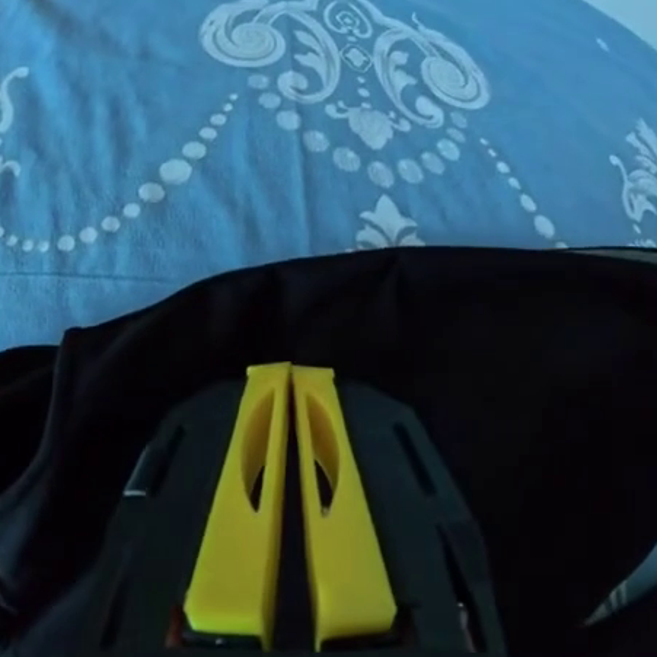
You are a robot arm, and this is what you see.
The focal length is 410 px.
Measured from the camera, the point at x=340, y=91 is 43 cm away.
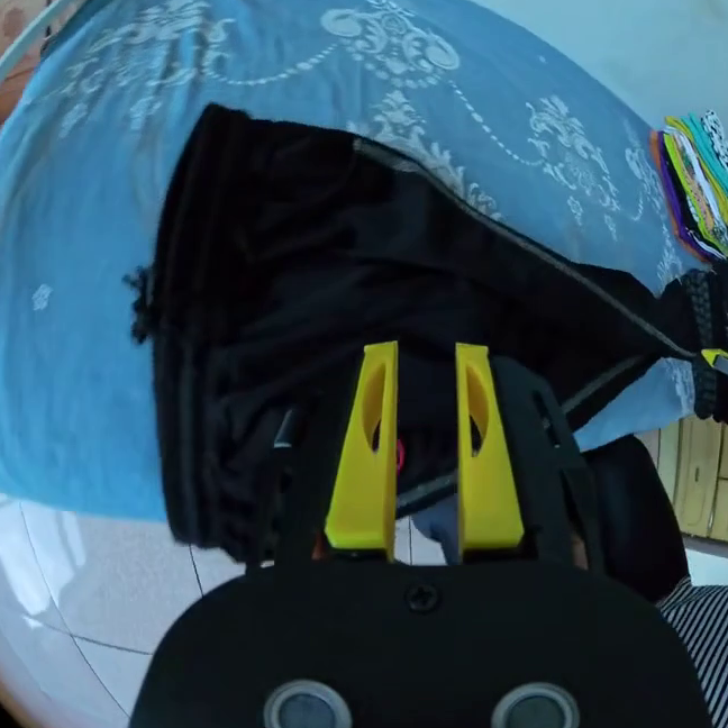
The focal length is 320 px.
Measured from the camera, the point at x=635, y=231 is 72 cm away.
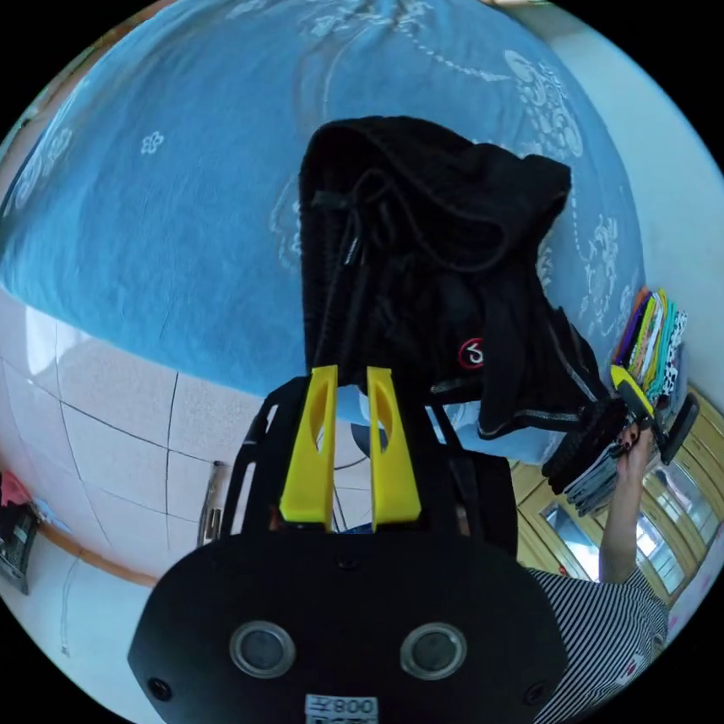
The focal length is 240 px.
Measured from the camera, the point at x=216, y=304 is 29 cm away.
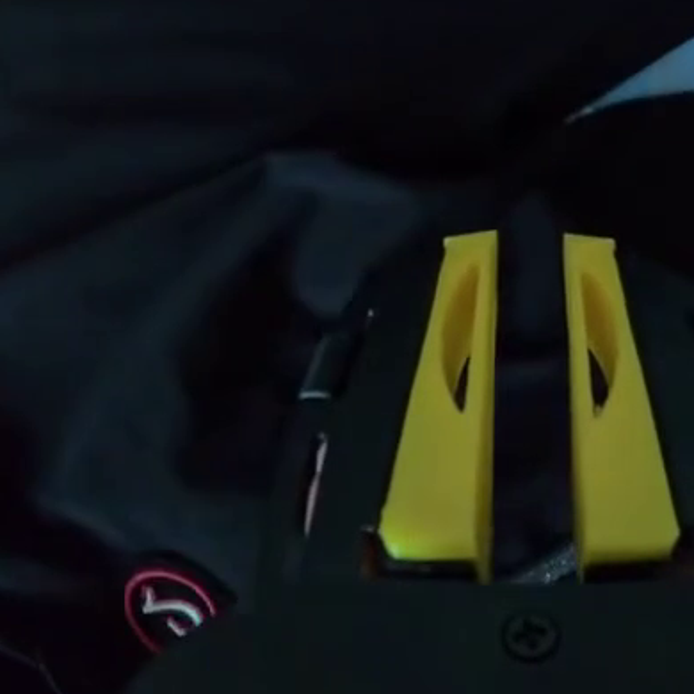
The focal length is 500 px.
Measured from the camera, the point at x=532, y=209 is 34 cm away.
